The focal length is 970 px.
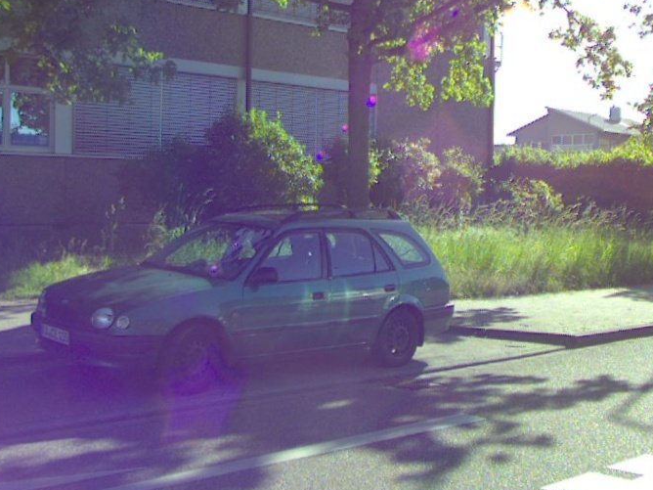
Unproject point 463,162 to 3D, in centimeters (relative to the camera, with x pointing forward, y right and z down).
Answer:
(2771, 385, -226)

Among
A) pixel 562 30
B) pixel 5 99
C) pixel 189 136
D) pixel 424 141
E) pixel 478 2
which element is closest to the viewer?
pixel 478 2

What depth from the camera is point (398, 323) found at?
9421 mm

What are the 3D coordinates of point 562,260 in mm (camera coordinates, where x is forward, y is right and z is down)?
(17547, 4146, 247)

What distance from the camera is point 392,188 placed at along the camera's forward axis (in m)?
25.6

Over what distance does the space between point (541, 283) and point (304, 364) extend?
25.8ft

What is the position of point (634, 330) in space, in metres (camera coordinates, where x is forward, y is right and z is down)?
(12.13, 3.72, 0.98)

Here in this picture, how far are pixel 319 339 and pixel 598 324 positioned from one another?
15.2 feet

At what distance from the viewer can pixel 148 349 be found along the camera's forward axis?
7.43 m

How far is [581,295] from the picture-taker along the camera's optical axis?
1510cm

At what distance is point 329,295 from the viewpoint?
8.70 metres

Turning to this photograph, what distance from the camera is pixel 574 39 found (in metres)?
19.3

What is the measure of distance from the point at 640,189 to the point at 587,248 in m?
11.5

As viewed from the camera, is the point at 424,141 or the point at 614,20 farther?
the point at 424,141

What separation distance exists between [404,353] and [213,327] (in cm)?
235

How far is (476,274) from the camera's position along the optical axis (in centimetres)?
1550

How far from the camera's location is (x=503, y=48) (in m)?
33.5

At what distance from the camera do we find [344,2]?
1684 cm

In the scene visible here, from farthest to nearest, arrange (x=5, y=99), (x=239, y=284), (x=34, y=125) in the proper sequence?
(x=34, y=125) → (x=5, y=99) → (x=239, y=284)

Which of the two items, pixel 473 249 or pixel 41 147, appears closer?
pixel 473 249

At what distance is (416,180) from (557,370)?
16902 mm

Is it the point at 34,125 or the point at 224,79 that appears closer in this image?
the point at 34,125

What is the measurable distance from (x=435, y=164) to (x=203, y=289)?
18069mm
